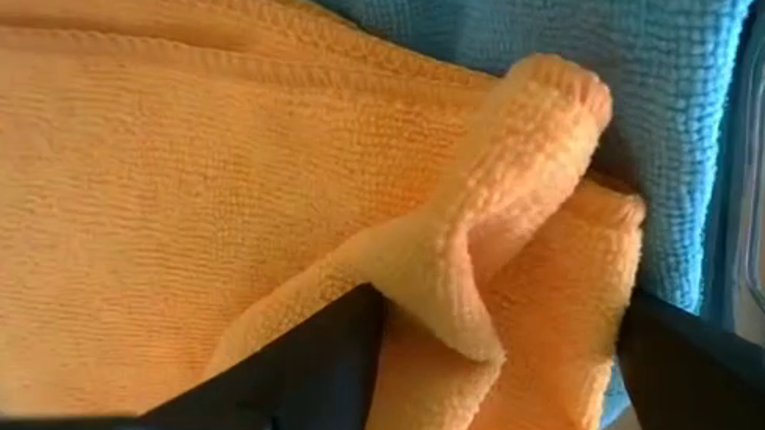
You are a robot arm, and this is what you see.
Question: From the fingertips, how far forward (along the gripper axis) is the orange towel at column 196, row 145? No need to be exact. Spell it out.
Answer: One inch.

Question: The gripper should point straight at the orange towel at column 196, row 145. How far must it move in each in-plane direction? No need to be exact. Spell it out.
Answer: Left by three inches, then up by one inch.

